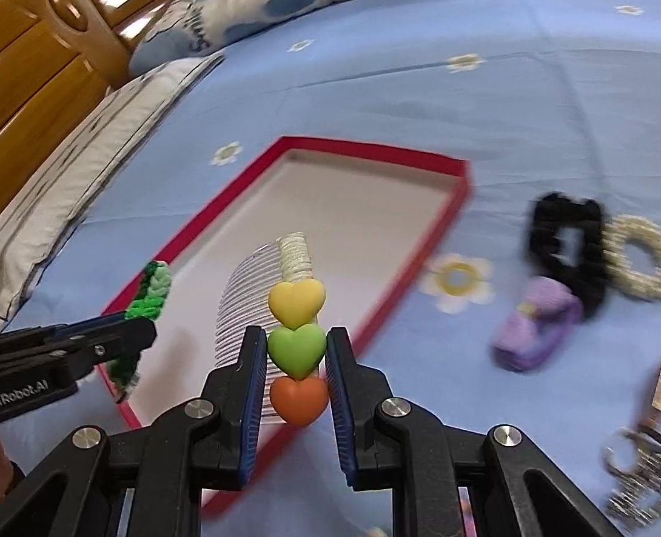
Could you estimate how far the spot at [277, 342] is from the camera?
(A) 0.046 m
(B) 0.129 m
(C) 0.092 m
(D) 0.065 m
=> B
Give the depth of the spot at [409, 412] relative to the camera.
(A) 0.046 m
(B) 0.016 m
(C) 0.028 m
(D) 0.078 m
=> D
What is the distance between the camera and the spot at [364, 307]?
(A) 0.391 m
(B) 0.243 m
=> B
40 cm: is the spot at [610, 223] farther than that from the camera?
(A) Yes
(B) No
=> B
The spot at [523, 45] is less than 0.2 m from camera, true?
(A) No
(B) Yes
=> A
